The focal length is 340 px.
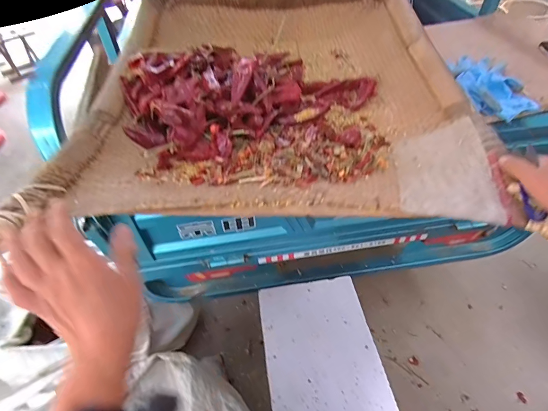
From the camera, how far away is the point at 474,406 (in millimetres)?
1076

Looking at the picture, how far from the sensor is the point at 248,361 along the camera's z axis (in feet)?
3.981

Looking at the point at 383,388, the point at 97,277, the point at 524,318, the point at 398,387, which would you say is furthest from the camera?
the point at 524,318

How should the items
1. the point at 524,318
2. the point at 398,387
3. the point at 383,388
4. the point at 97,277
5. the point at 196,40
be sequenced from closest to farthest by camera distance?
the point at 97,277 → the point at 383,388 → the point at 196,40 → the point at 398,387 → the point at 524,318

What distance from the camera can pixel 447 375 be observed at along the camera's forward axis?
44.90 inches

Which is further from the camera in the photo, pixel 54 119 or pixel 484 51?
pixel 484 51

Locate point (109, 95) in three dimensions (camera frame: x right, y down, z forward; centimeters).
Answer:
(-28.0, -18.8, 57.6)

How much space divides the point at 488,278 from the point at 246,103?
51.25 inches

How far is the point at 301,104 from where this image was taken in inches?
25.32

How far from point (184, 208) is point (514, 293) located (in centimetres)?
142.8

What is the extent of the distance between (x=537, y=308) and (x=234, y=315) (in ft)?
3.811

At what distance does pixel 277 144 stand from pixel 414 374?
101.1cm

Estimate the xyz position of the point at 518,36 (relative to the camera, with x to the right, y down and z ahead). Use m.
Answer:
(0.689, -0.477, 0.931)

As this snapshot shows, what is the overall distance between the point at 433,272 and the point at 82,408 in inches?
54.43

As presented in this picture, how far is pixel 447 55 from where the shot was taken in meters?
0.895

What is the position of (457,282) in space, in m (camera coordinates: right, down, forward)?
(0.742, 0.308, 1.358)

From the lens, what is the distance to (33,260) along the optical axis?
11.96 inches

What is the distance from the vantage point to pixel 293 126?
589mm

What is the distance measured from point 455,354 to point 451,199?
1.002 metres

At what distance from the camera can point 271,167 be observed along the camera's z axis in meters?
0.507

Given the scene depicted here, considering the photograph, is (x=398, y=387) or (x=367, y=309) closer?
(x=398, y=387)

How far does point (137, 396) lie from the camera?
63.5cm

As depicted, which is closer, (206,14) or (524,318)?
(206,14)
